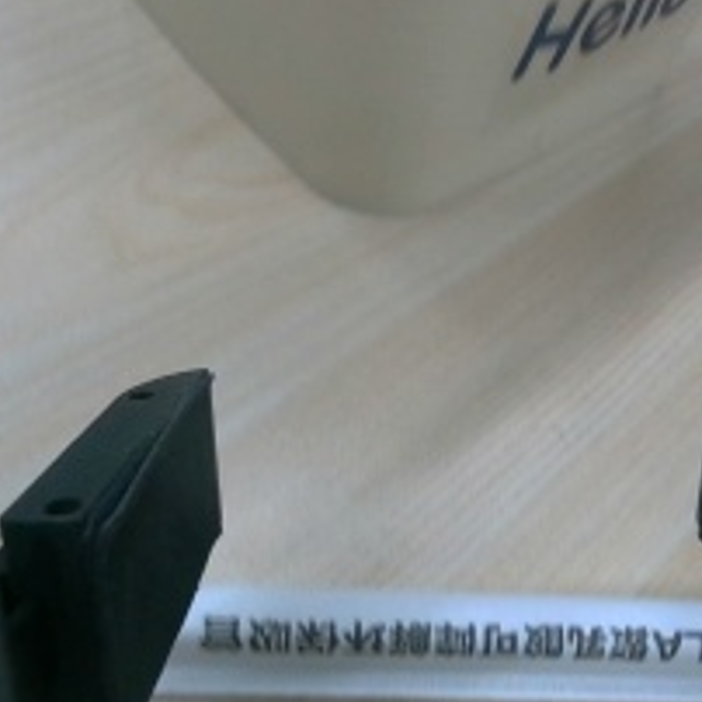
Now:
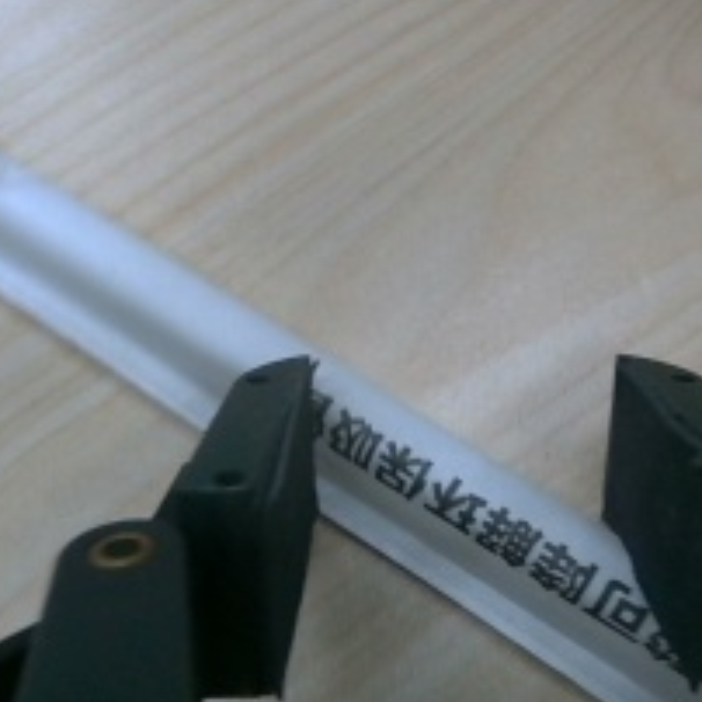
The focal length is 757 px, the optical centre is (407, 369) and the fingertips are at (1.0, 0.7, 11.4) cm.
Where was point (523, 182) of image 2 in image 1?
[7, 253]
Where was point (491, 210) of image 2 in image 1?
out of view
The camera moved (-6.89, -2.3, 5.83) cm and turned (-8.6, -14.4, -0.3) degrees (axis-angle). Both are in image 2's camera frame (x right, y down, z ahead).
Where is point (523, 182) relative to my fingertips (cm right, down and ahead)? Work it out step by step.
Same point in image 1: (7, 253)
Lens distortion: small
With the camera's turn undone = (7, 253) rotated by (8.6, 14.4, 0.3) degrees = (218, 148)
Parallax in x = 218 - 523 = -305 px
Pixels from centre = 218 - 407 = -189 px
Depth = (focal length * move right - pixels from centre * move ahead) / parallax = (757 * (-6.89) - (-189) * 5.83) / (-305) = (-5215.73 - (-1101.87)) / (-305) = -4113.86 / (-305) = 13.5 cm
Right of the camera = (x - centre x) * depth / focal length = (523 - 407) * 13.5 / 757 = 2.1 cm
Down from the camera = (y - centre y) * depth / focal length = (182 - 369) * 13.5 / 757 = -3.3 cm
Offset = (right, down, depth) - fingertips = (2.1, -3.3, 13.5) - (1.0, 0.7, 11.4) = (1.1, -4.0, 2.1) cm
Would closing now pinch that exact spot? no
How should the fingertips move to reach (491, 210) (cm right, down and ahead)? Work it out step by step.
Same point in image 1: out of view, so can't triangulate
Depth by eye ~ 13.2 cm
Right of the camera = (x - centre x) * depth / focal length = (491 - 407) * 13.2 / 757 = 1.5 cm
Down from the camera = (y - centre y) * depth / focal length = (210 - 369) * 13.2 / 757 = -2.8 cm
Offset = (right, down, depth) - fingertips = (1.5, -2.8, 13.2) - (1.0, 0.7, 11.4) = (0.5, -3.5, 1.8) cm
Would closing now pinch that exact spot? no
